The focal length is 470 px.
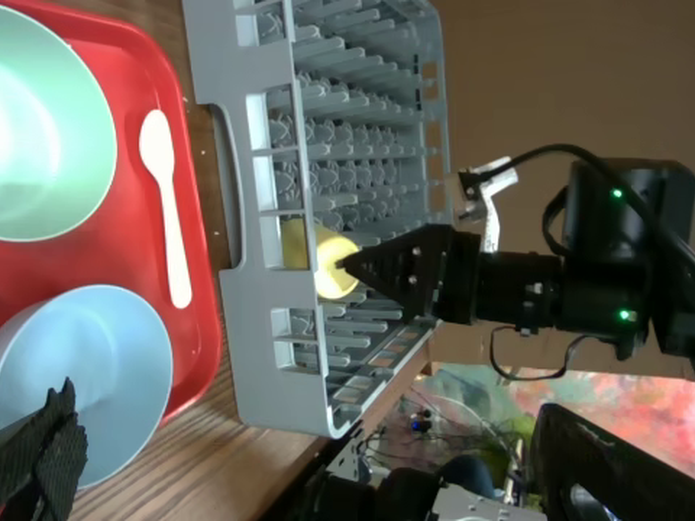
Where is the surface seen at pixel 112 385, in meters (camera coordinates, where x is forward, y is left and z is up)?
(0.317, 0.166, -0.088)

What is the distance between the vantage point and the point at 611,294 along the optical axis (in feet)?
1.078

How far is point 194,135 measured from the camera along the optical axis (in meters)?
0.409

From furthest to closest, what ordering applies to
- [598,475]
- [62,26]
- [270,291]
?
[270,291], [62,26], [598,475]

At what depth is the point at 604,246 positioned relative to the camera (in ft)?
1.052

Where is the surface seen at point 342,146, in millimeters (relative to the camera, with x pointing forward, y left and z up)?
(507, 7, 122)

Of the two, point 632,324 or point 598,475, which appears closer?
point 598,475

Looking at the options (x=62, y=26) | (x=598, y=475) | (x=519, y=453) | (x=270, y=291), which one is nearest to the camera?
(x=598, y=475)

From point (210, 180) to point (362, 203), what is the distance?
0.209 m

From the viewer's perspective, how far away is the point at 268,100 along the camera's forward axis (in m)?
0.392

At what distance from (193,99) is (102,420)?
27.4cm

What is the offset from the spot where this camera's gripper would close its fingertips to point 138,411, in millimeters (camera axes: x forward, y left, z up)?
(211, 133, -69)

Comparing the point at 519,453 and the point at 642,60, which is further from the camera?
the point at 519,453

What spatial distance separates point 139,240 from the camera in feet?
1.150

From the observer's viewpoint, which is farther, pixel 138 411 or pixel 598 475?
pixel 138 411

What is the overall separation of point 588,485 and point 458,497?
18.09 inches

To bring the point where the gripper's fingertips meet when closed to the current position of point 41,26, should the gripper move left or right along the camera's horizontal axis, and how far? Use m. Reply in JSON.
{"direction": "left", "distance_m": 0.155}

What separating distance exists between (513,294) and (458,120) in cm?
58.4

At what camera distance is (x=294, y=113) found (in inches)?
14.81

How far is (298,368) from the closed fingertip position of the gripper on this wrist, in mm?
333

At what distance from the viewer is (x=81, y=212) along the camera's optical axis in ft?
0.863

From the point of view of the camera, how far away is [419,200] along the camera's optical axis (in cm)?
72.3

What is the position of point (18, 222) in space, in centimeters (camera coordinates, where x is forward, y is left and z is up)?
(25.3, 18.9, 2.2)

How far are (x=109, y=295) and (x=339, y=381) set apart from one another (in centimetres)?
25.9

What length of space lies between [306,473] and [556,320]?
0.365 meters

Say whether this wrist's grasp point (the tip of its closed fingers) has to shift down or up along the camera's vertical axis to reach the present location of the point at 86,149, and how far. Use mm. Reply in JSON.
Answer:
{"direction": "up", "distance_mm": 103}

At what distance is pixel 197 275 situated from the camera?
39.5 centimetres
